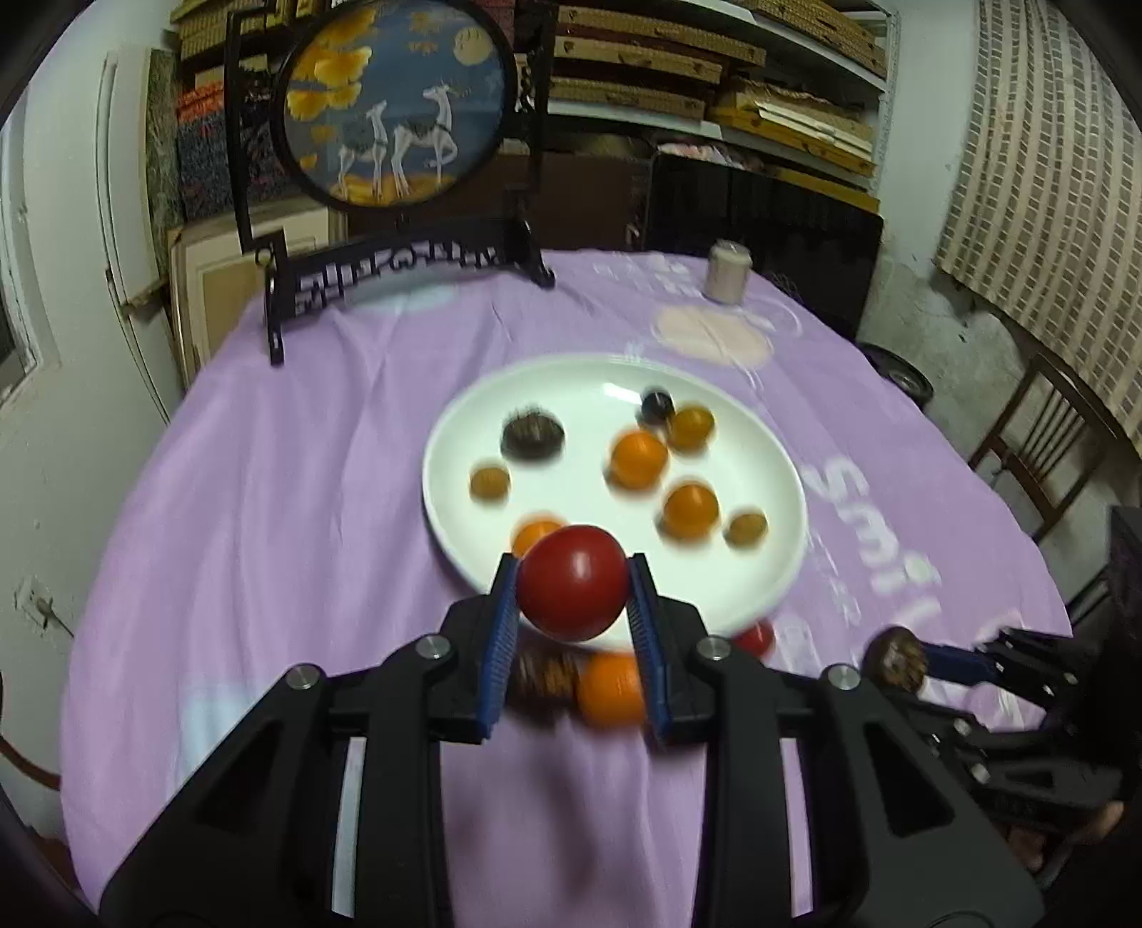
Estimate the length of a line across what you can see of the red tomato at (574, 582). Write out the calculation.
True size: about 3.1 cm
Edges: (574, 525), (574, 642)
Size in pixels = 642 - 525 = 117 px
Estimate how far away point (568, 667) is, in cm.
19.0
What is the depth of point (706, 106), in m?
1.014
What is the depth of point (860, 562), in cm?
27.2
